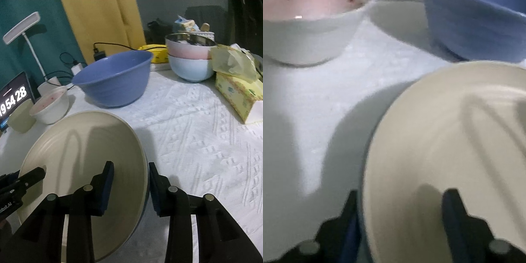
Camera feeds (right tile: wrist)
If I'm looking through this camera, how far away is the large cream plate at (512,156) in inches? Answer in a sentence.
In camera coordinates, the large cream plate at (512,156) has a depth of 6.4 inches.
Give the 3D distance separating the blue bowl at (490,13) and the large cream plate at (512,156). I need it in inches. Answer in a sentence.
Measured in 3D, the distance from the blue bowl at (490,13) to the large cream plate at (512,156) is 4.4 inches.
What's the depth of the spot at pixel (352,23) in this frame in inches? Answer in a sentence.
Judging by eye, the spot at pixel (352,23) is 7.6 inches from the camera.
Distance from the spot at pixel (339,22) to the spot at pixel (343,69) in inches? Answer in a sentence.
The distance separating the spot at pixel (343,69) and the spot at pixel (339,22) is roughly 2.1 inches.
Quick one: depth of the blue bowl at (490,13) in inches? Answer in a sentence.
Looking through the camera, the blue bowl at (490,13) is about 7.3 inches away.
